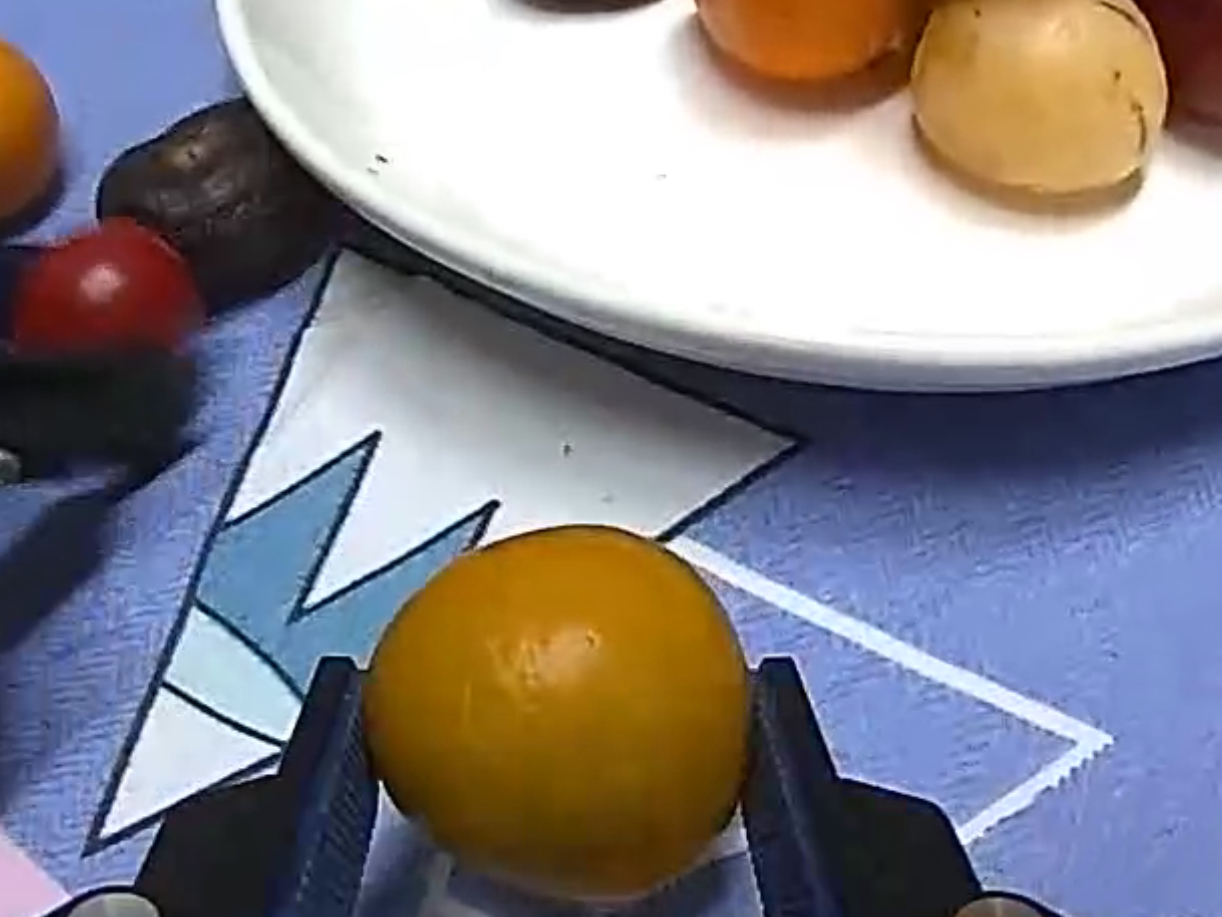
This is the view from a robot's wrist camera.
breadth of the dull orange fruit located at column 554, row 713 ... 3.5cm.
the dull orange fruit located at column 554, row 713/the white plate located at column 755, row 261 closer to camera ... The dull orange fruit.
